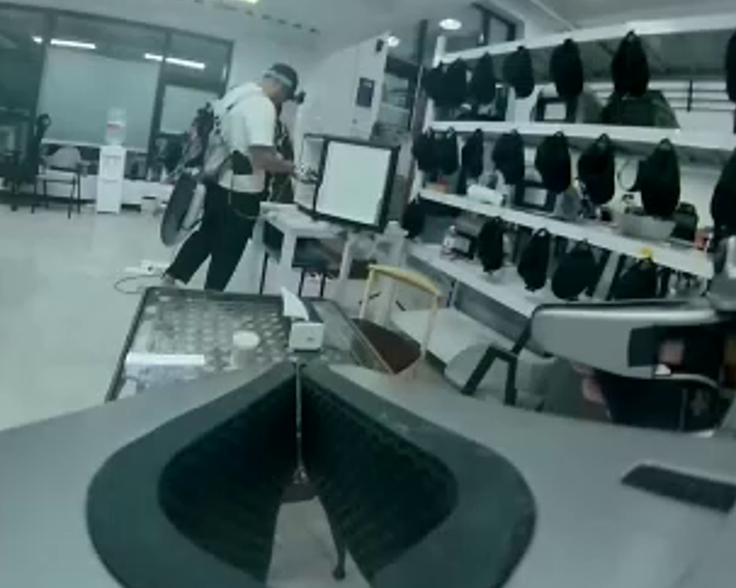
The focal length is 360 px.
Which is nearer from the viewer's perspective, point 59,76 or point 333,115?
point 59,76

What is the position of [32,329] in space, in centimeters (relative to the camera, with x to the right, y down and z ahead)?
(-173.0, 30.5, 149.8)

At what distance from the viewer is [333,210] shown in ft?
6.034

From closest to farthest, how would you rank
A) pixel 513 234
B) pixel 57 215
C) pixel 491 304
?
pixel 513 234, pixel 491 304, pixel 57 215

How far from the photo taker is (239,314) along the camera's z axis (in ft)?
3.364

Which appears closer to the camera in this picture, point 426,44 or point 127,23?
point 127,23

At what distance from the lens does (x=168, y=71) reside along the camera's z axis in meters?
3.677

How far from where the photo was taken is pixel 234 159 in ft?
5.692

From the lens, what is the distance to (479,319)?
8.951ft

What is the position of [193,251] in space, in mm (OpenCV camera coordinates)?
(-1064, -226, 2078)

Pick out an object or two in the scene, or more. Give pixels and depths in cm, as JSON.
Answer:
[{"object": "person", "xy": [231, 178], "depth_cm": 179.6}]

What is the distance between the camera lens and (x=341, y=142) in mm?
1757

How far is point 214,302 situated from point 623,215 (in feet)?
5.850

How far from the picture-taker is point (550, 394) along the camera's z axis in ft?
4.137

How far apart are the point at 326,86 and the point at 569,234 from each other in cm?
444.3

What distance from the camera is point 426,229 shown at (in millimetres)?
2354

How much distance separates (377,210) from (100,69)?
432.9cm

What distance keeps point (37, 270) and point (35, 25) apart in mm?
3573
